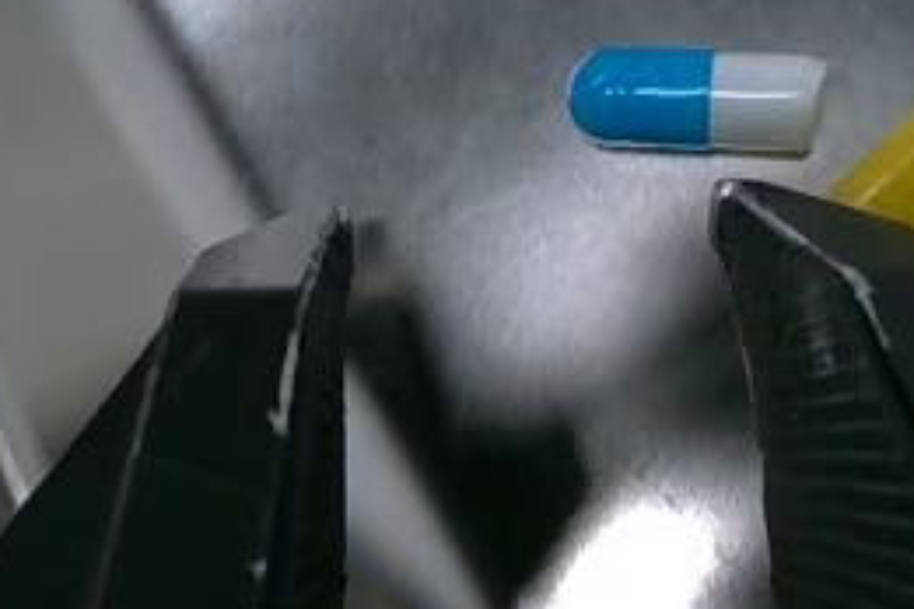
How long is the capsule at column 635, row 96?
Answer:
Around 19 millimetres
